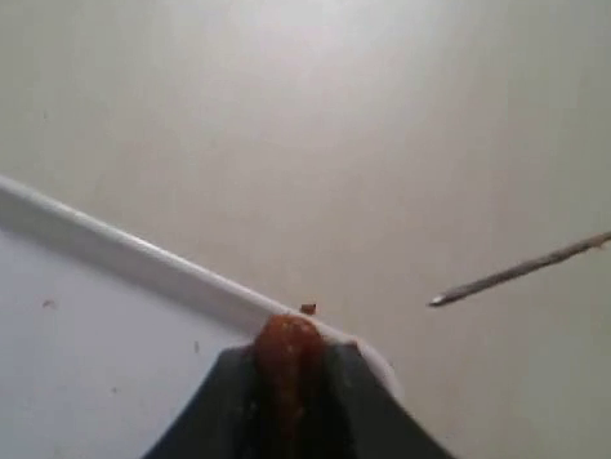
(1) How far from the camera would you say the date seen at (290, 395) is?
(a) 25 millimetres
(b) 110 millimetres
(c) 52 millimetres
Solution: b
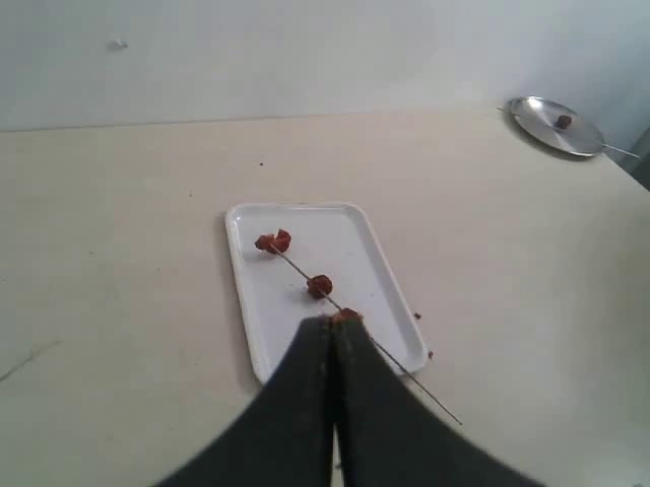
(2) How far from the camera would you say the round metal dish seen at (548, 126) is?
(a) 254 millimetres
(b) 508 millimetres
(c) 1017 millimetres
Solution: c
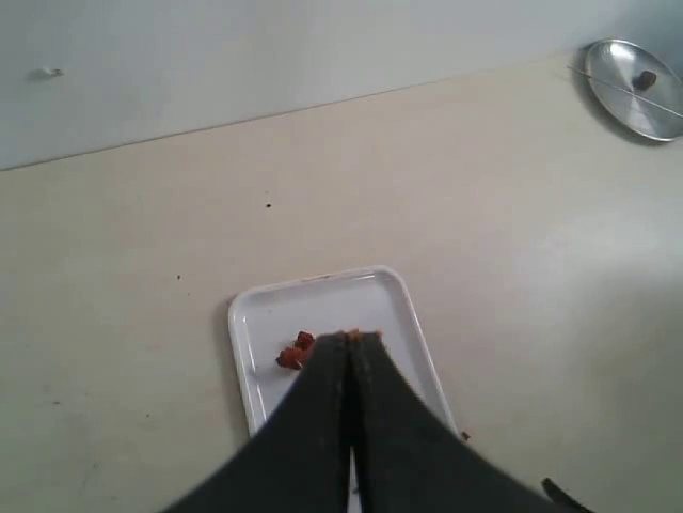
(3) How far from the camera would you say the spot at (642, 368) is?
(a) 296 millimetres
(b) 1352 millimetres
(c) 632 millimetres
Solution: c
